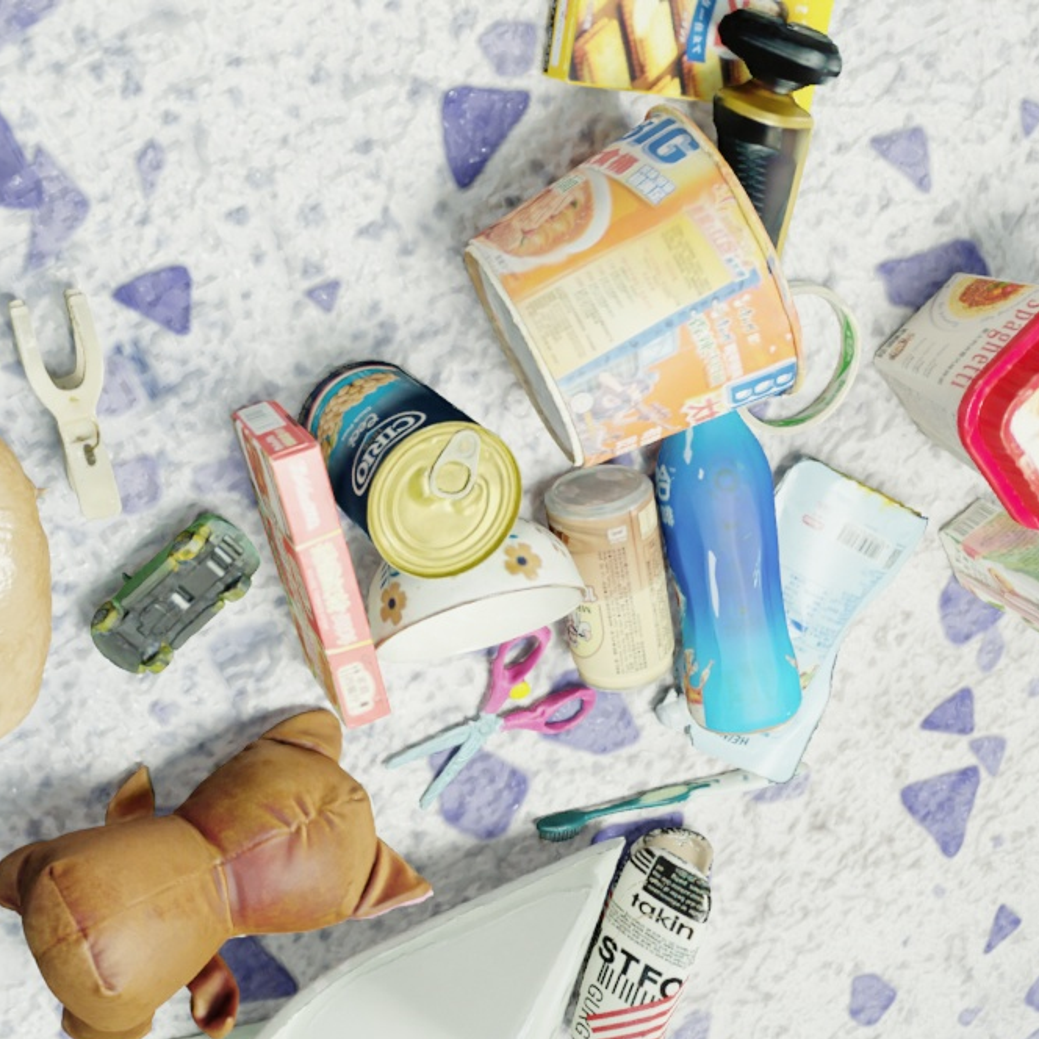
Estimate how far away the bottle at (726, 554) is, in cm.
79.0
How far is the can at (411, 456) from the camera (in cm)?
68.4
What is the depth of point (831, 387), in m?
0.793
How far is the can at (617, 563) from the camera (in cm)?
78.7
